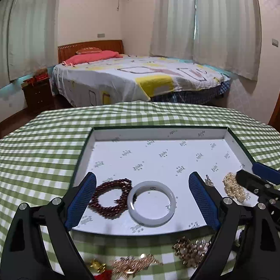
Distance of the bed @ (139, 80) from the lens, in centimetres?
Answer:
Its depth is about 49.2 cm.
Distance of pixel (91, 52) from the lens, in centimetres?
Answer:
Its depth is about 166.7 cm.
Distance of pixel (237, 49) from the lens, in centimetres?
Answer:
Its depth is about 93.6 cm.
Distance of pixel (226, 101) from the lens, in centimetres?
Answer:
Its depth is about 141.3 cm.
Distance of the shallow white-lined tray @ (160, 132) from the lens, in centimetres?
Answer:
Its depth is about 28.5 cm.
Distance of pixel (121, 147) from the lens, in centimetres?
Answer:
Its depth is about 27.5 cm.
